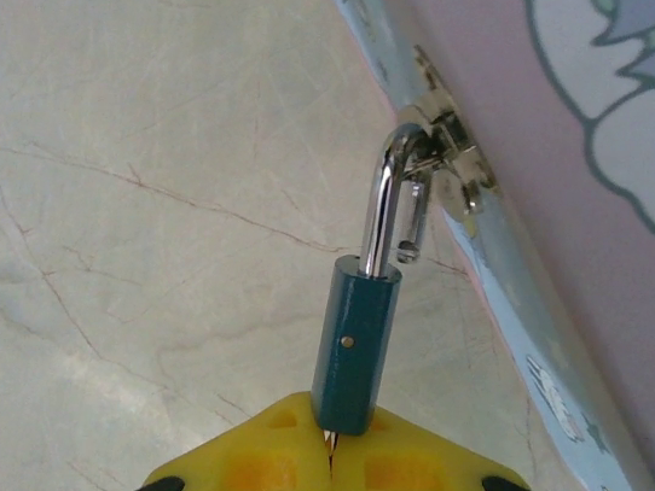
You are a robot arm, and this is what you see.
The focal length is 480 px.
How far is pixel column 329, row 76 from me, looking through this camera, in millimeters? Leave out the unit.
131
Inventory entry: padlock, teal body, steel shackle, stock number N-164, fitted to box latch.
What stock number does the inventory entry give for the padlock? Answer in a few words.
Stock number N-164
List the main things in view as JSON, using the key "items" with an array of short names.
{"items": ["padlock", "metal latch", "box with a printed design", "yellow gripper jaws", "marble-patterned surface"]}
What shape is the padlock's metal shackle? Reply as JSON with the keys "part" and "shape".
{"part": "shackle", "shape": "U-shaped"}
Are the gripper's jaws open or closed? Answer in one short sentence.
The gripper's jaws are closed, or very nearly so.
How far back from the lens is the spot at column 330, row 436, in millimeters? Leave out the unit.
76
